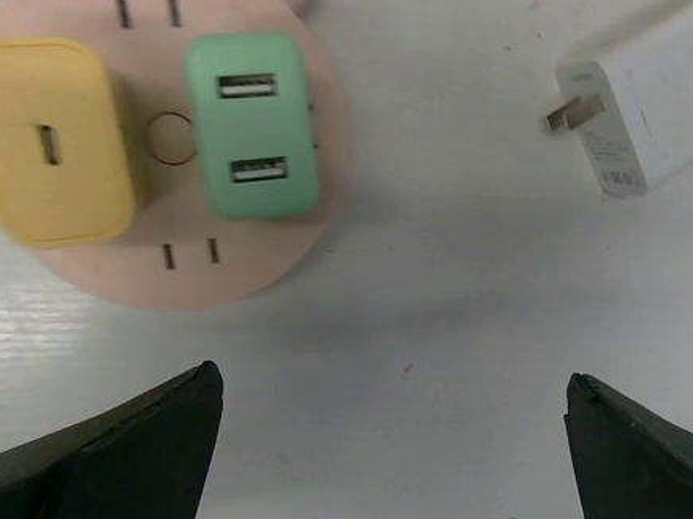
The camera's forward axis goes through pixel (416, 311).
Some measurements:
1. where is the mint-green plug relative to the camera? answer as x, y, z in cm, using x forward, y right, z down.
(13.6, -3.7, -4.1)
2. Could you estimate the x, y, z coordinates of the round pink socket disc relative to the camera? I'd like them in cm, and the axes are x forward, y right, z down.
(18.8, -5.5, -1.3)
